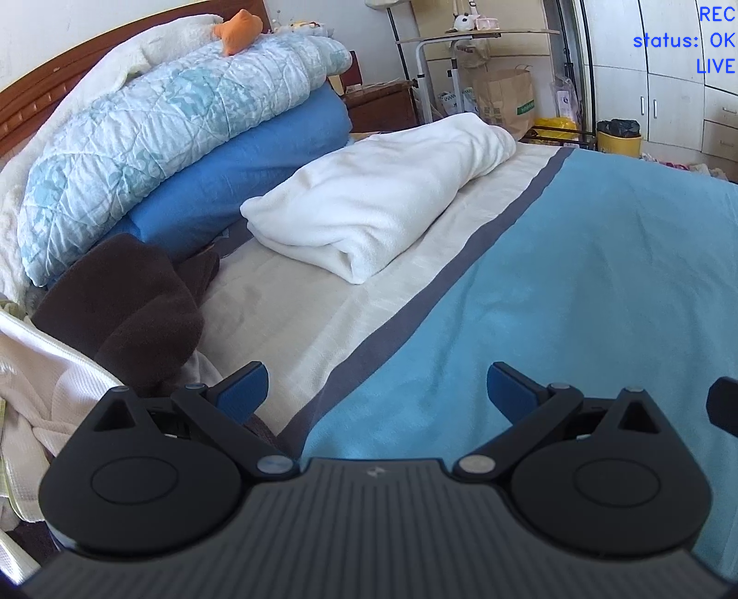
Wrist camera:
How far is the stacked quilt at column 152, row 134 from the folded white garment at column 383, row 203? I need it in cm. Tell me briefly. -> Approximately 36.2 cm.
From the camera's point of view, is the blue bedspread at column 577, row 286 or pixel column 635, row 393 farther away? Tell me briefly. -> the blue bedspread at column 577, row 286
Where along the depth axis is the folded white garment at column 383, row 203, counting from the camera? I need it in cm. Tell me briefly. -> Approximately 38.5 cm.
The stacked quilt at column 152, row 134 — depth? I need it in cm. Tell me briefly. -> About 39.7 cm.
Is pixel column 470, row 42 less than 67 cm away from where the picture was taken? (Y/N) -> N.
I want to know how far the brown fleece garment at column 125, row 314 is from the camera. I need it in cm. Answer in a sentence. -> That's 26.7 cm.
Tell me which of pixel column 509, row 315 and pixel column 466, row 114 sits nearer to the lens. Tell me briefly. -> Pixel column 509, row 315, I think.
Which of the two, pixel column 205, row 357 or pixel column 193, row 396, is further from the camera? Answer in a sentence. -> I'd go with pixel column 205, row 357.
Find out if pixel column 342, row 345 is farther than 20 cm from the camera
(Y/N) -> Y.
